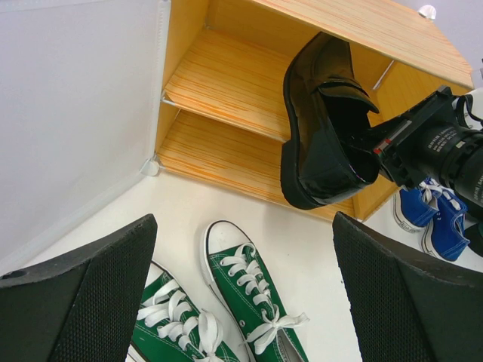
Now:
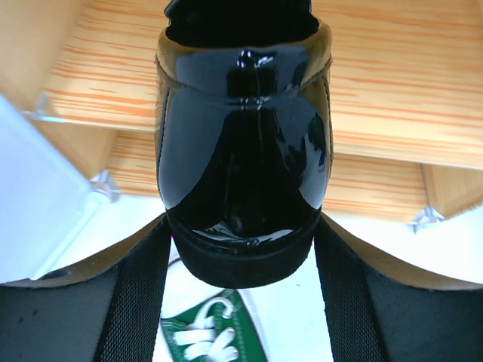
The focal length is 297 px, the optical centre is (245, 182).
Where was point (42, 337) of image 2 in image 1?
on the gripper
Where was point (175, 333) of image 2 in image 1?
[223, 259]
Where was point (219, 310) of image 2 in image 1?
[249, 250]
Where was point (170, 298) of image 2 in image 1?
[216, 241]
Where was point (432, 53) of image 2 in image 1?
hidden
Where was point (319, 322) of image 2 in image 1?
[302, 276]
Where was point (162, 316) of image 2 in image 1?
[211, 251]
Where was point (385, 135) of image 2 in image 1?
hidden
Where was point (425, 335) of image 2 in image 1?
on the gripper
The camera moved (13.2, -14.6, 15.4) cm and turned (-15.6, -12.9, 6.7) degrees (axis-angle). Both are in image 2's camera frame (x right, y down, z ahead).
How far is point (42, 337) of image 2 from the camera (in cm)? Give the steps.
Same point in image 1: it moves with the camera, so can't triangulate
Estimated depth ≈ 5.5 cm
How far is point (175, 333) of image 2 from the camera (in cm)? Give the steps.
Same point in image 1: (223, 259)
Lens distortion: small
Without the rotation = (223, 259) rotated by (15.6, 12.9, -6.7) degrees = (294, 175)
Shift in y = 175 − 333 = -158 px
Pixels from centre = 175 − 182 = -7 px
Depth = (focal length × move down − pixels from centre × move ahead) / shift = (297 × (-14.6) − (-7) × 15.4) / (-158) = (-4336.2 − (-107.8)) / (-158) = -4228.4 / (-158) = 26.8 cm
